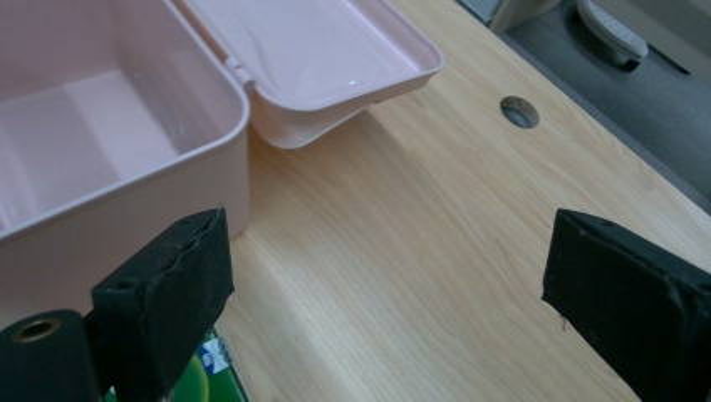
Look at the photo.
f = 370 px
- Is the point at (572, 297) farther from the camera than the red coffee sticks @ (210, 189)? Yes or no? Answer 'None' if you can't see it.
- None
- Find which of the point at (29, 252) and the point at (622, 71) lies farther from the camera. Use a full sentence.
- Comparing how far the point at (29, 252) and the point at (622, 71) are from the camera, the farther is the point at (622, 71).
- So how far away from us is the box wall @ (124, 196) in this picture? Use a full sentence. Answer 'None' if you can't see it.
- In camera coordinates, the box wall @ (124, 196) has a depth of 16.3 centimeters.
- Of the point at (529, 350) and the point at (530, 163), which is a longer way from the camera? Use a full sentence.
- For the point at (529, 350) versus the point at (530, 163), the deeper object is the point at (530, 163).
